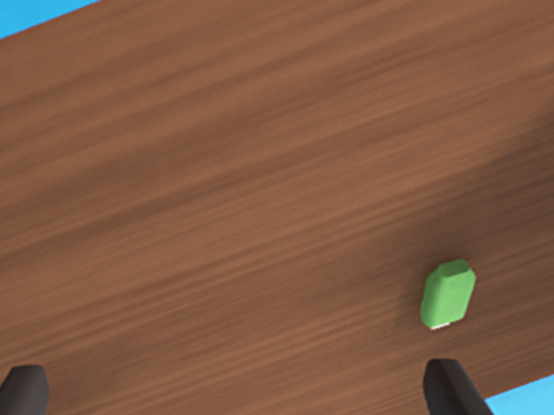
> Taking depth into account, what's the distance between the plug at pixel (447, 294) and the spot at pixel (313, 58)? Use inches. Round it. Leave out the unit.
4
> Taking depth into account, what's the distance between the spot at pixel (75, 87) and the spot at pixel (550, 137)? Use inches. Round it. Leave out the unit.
5
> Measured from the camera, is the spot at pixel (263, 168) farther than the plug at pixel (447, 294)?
No.
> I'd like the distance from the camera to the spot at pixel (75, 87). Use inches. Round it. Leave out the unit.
4
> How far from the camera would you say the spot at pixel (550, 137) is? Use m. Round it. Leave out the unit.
0.16
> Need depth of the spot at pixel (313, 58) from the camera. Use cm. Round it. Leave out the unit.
12
